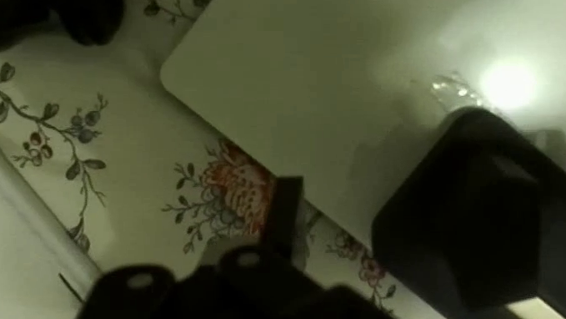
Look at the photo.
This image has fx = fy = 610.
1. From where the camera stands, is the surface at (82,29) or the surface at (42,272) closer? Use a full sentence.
Of the surface at (82,29) and the surface at (42,272), nearest the camera position is the surface at (82,29).
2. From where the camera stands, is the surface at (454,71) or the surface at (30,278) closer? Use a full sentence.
Of the surface at (454,71) and the surface at (30,278), nearest the camera position is the surface at (454,71).
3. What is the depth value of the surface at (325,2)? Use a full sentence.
Relative to the camera, the surface at (325,2) sits at a depth of 8.0 inches.
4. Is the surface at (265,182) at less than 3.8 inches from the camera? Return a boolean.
false
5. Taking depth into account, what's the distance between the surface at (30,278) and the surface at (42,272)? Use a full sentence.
Measured in 3D, the distance from the surface at (30,278) to the surface at (42,272) is 0.2 inches.
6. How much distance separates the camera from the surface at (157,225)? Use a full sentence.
In camera coordinates, the surface at (157,225) has a depth of 8.9 inches.
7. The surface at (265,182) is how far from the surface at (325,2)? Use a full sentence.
The segment joining the surface at (325,2) and the surface at (265,182) has a length of 2.6 inches.
